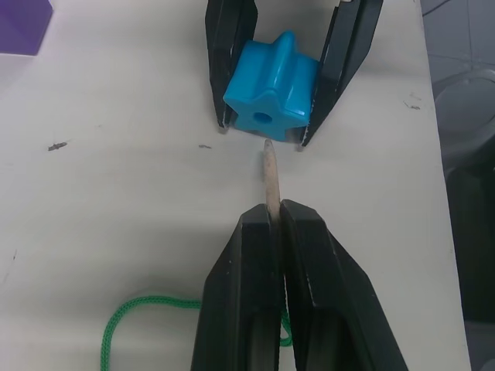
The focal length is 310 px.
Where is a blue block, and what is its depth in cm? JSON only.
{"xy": [272, 85], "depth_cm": 10.4}
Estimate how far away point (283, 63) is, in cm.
10.6
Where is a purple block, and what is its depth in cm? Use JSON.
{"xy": [22, 28], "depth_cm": 12.9}
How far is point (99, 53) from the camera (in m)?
0.142
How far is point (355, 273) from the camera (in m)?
0.065
